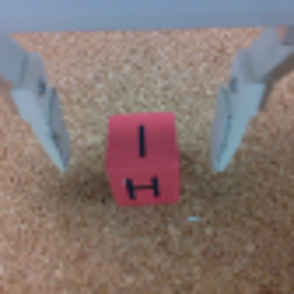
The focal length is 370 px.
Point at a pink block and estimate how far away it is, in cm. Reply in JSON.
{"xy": [141, 159], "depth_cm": 17.1}
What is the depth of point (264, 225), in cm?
18.7
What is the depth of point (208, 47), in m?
0.266
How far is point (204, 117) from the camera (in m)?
0.229
